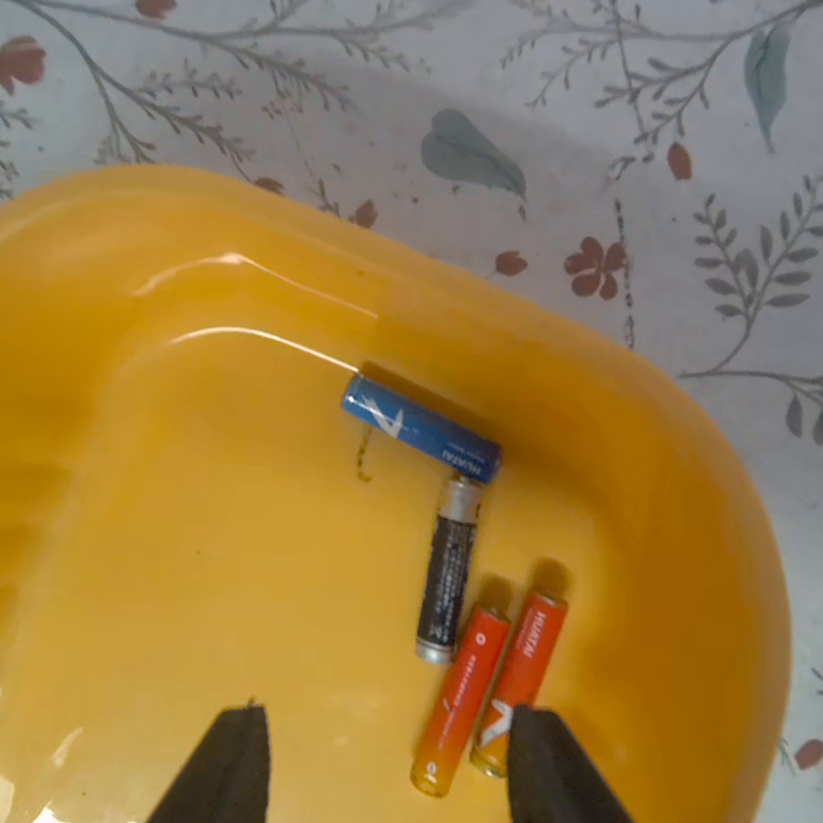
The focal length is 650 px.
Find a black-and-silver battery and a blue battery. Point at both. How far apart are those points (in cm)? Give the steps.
Black-and-silver battery: at (454, 532), depth ≈ 16.8 cm
Blue battery: at (396, 414), depth ≈ 16.8 cm
Offset across the image ≈ 3.2 cm
Depth offset = 16.8 − 16.8 = 0.0 cm
Total distance = √(offset across the image² + depth offset²) = √(3.2² + 0.0²) = 3.2 cm
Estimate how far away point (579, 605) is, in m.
0.172
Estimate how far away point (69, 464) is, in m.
0.168
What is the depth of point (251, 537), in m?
0.175
